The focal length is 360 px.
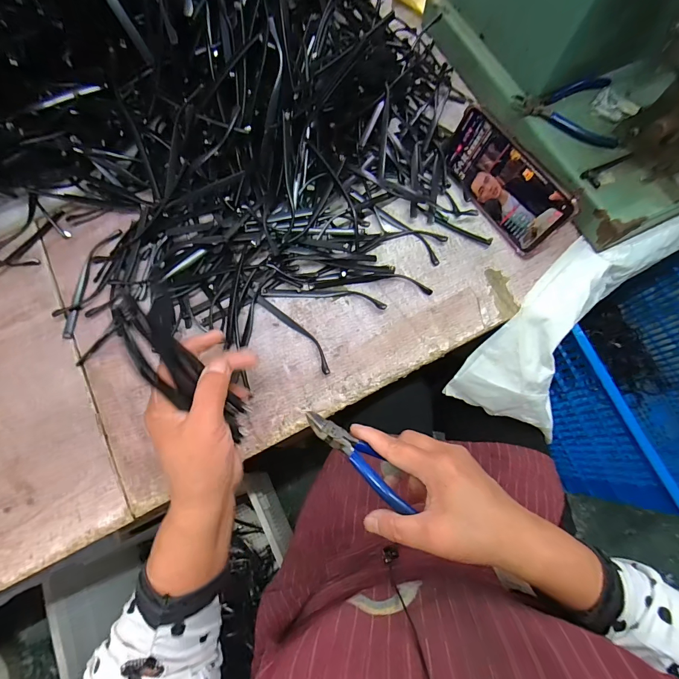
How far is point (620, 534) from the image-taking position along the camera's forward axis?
3.250 ft

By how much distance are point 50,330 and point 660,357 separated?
1.511m

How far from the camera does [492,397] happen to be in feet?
1.473

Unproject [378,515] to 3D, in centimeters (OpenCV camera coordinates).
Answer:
(2.9, 13.0, 26.6)

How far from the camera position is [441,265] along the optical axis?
1.375ft

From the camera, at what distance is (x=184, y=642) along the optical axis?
247 mm

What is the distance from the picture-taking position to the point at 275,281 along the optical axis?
40.7cm

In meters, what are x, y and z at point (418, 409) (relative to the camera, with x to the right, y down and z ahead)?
(0.103, 0.090, 0.467)

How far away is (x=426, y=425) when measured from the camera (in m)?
0.474

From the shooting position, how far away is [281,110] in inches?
15.20

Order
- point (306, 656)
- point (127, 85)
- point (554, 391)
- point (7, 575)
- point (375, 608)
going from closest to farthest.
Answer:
point (306, 656) → point (375, 608) → point (7, 575) → point (127, 85) → point (554, 391)

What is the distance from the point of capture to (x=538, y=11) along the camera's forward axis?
0.393 m

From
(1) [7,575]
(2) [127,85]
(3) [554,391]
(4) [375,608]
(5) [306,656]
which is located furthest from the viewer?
(3) [554,391]

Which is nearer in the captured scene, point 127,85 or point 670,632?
point 670,632

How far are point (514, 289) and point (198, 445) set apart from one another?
0.364 meters

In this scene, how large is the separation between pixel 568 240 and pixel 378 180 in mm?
239

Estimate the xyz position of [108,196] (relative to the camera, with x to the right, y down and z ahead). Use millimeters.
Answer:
(-280, -174, 438)

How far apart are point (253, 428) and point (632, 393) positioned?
1.252m

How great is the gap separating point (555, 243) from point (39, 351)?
0.597 meters

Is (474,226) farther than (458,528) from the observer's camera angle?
Yes

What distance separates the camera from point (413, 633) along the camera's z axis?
233 millimetres

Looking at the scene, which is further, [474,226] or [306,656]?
[474,226]

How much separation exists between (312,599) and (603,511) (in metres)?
1.023
